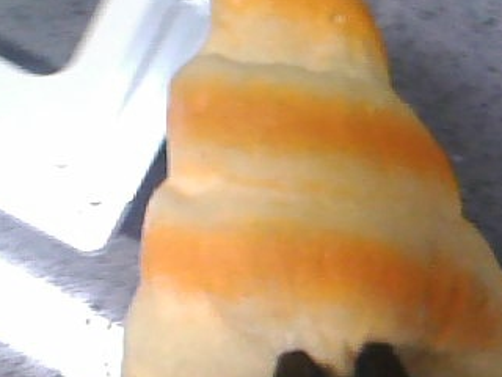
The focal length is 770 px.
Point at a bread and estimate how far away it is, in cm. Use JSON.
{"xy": [308, 228], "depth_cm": 11.7}
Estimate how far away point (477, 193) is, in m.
0.277
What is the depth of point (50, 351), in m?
0.255
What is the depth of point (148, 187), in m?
0.246
